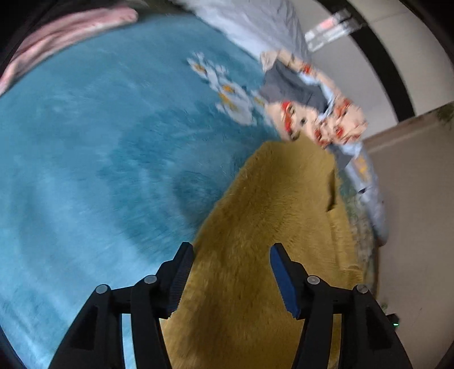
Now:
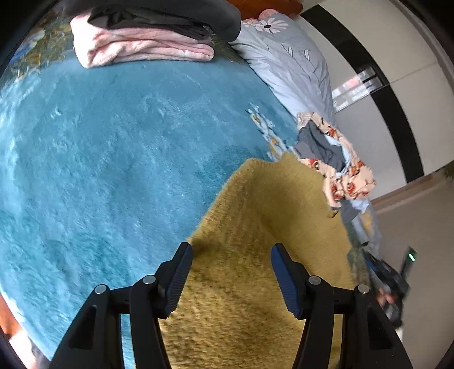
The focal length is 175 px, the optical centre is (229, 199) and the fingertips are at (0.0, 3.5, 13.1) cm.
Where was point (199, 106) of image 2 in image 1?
[110, 78]
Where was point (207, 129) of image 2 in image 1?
[119, 104]
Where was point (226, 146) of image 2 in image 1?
[147, 115]
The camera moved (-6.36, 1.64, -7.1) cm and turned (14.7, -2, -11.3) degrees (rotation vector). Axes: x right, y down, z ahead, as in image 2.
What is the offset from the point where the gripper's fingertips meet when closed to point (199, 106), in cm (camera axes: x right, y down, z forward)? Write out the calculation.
Match in image 1: (110, 78)
Lens distortion: too large to triangulate
Depth ≈ 24.6 cm
Right of the camera ≈ -4.7 cm
Down from the camera ≈ -14.7 cm
From the fingertips = (right, down, depth) - fingertips = (-4.7, -14.7, 24.6) - (0.0, 3.5, 13.1) = (-4.7, -18.2, 11.5) cm
Between the fingers? no
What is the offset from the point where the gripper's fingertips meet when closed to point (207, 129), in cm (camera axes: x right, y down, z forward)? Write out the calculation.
Match in image 1: (119, 104)
Lens distortion: too large to triangulate
Depth ≈ 23.8 cm
Right of the camera ≈ -3.2 cm
Down from the camera ≈ -10.1 cm
From the fingertips = (right, down, depth) - fingertips = (-3.2, -10.1, 23.8) - (0.0, 3.5, 13.1) = (-3.2, -13.6, 10.7) cm
Between the fingers? no
